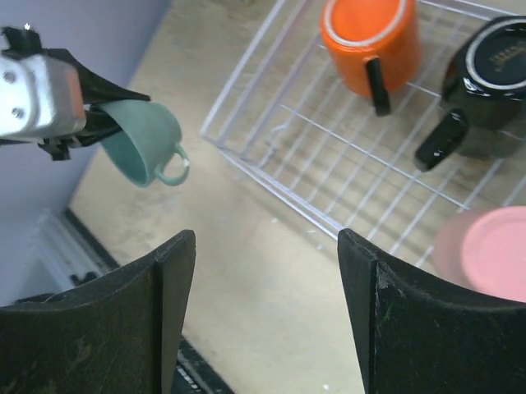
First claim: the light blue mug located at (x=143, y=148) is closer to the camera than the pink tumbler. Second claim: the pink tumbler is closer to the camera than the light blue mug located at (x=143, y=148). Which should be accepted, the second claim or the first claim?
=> The second claim.
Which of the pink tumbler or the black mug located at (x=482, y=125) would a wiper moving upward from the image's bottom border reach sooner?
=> The pink tumbler.
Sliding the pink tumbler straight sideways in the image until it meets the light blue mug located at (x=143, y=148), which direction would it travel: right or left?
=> Left.
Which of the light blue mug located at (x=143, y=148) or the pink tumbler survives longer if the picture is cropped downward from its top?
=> The pink tumbler.
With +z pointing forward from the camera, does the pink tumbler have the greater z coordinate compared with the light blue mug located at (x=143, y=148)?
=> No.
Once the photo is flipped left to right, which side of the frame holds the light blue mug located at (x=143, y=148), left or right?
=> Right.
